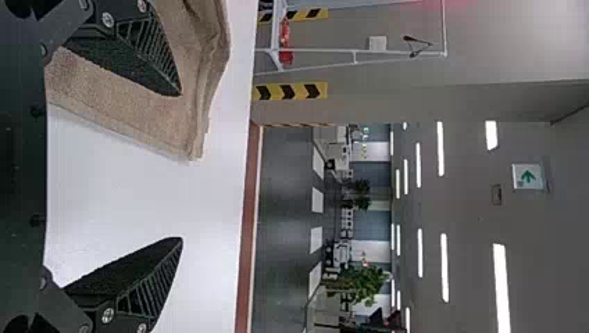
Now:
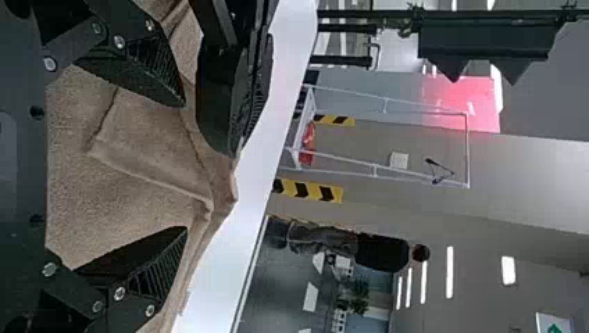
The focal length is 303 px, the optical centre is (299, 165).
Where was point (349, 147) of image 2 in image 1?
[327, 40]
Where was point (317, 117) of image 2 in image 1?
[290, 13]
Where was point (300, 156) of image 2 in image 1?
[280, 55]
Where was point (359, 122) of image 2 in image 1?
[332, 12]
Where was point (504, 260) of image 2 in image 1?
[488, 125]
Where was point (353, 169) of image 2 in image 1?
[334, 62]
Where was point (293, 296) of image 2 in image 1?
[300, 203]
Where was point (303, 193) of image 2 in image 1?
[290, 94]
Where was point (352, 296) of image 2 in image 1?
[355, 195]
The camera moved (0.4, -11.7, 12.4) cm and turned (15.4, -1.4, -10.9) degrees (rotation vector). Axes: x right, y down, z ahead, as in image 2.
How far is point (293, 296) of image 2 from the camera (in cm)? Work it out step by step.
Same point in image 1: (300, 203)
Lens distortion: small
With the camera's turn undone = (300, 203) rotated by (-15.4, 1.4, 10.9) degrees = (292, 290)
Disparity in y = 290 − 296 = -6 px, too small to triangulate
Estimated depth ≈ 507.5 cm
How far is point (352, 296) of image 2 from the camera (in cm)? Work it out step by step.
Same point in image 1: (355, 195)
Lens distortion: small
With the camera's turn undone = (355, 195) rotated by (-15.4, 1.4, 10.9) degrees = (352, 293)
Disparity in y = 293 − 296 = -3 px, too small to triangulate
Estimated depth ≈ 1384.7 cm
